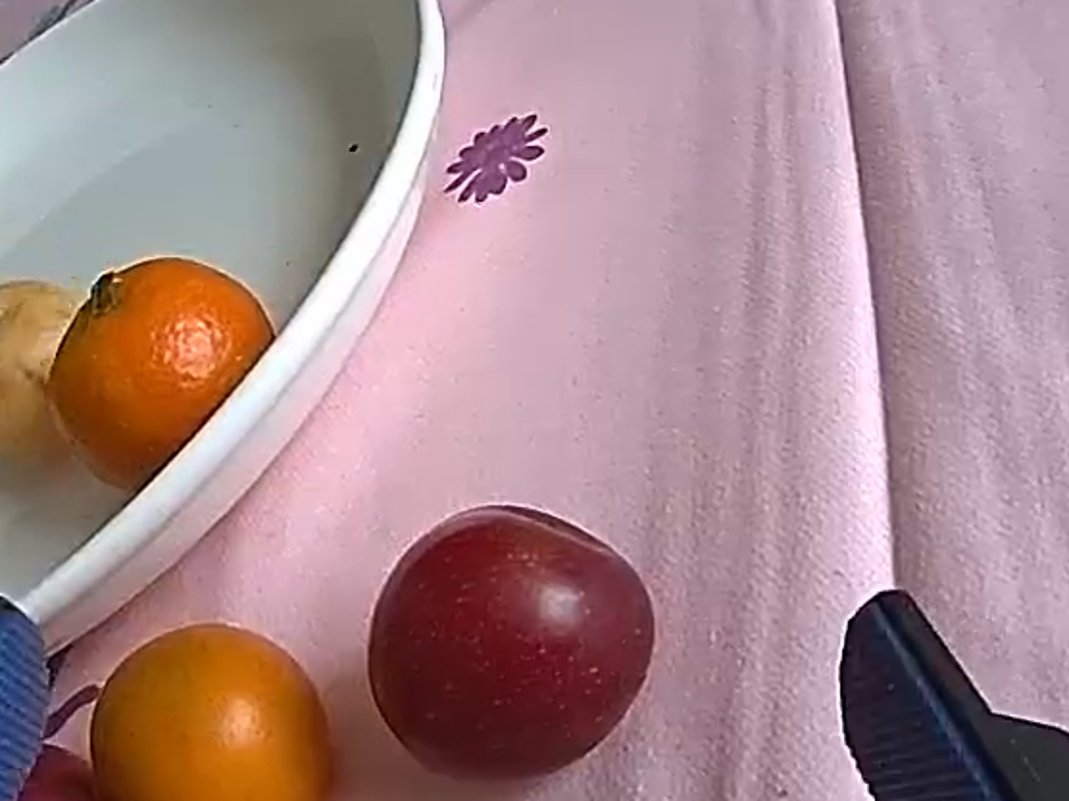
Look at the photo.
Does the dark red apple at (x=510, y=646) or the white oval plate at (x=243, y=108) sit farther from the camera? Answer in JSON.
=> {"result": "white oval plate"}
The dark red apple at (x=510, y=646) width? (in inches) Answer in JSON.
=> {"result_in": 1.4}
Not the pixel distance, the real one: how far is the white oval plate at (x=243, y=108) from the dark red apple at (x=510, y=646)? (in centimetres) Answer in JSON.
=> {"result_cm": 21.9}
